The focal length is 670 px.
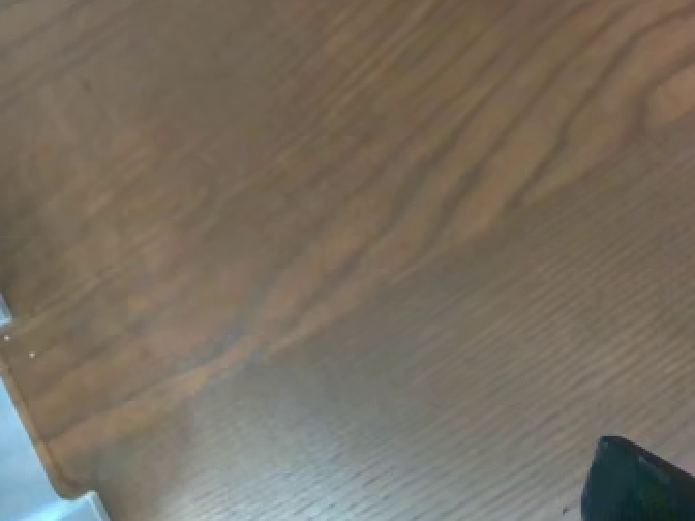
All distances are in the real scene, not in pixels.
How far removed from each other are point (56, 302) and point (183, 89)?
13.4cm

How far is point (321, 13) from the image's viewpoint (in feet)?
1.136

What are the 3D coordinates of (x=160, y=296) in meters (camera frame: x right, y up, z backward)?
(-0.100, -0.019, -0.348)

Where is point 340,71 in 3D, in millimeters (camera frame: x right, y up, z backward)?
(-5, 98, -346)

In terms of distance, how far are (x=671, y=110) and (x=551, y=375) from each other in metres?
0.140

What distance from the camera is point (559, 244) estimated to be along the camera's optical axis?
0.345 metres

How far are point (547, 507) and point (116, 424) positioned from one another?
0.726 ft

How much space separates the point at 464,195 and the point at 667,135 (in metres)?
0.099

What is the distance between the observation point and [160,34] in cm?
34.8

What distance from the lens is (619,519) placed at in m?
0.099

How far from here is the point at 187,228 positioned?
0.347 m

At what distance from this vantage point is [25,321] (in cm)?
34.9

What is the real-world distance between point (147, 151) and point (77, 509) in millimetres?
190

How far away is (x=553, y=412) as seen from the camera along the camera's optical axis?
34.5cm

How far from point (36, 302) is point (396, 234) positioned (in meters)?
0.197

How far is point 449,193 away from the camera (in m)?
0.345

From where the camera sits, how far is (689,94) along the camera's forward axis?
344 millimetres

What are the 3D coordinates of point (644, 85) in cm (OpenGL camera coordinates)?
(14.2, 8.5, -34.4)
